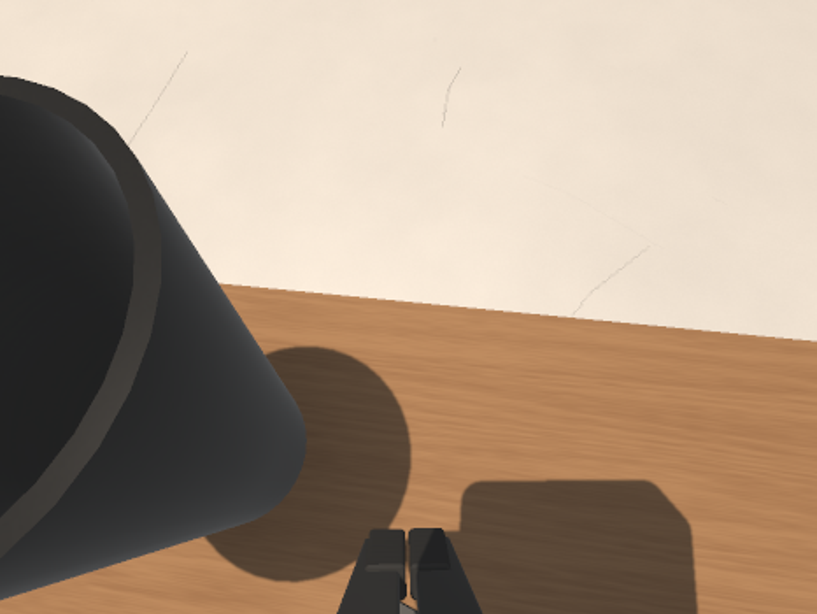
What is the separation between the fingertips and the cup in cm? Tell me briefly.
=> 9 cm in a straight line.
How far should the end effector advance along its axis to be level with the surface at <123, 16> in cm? Tell me briefly.
=> 13 cm or so.
Seen from my wrist camera, is the surface at <663, 218> above or below my line, and how far in cm? Tell me briefly.
=> 8 cm up in the tool frame.
Along the line the hand is pointing, how far ahead of the fingertips does the surface at <753, 90> lie in cm? Tell me briefly.
=> 9 cm or so.
By how much, and which way, is the surface at <753, 90> off to the side of the gripper in cm? Reply in plain English.
=> 13 cm to the right to line up with the surface at <753, 90>.
